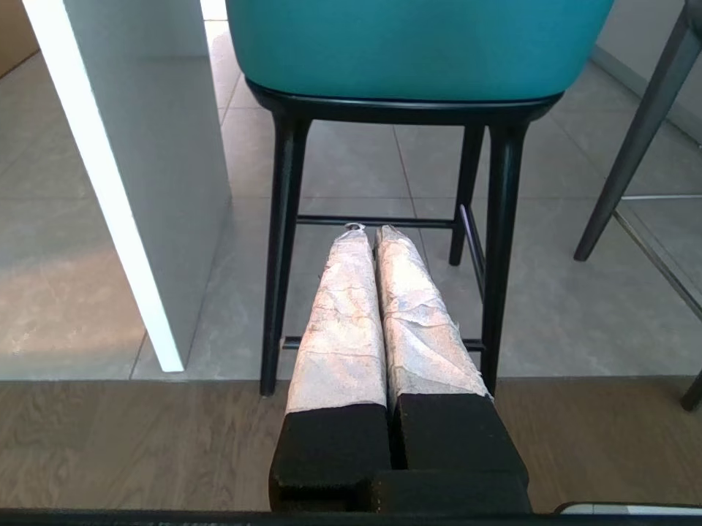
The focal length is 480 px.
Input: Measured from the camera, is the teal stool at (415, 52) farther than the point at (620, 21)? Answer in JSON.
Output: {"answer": false}
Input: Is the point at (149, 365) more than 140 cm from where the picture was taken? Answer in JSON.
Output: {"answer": false}
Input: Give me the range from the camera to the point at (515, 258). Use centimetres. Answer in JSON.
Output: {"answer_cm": 117.1}
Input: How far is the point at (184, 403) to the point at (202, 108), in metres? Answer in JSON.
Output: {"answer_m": 0.610}
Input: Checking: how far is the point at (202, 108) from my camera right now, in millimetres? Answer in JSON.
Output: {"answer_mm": 1007}
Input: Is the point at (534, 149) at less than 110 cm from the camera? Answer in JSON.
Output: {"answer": false}
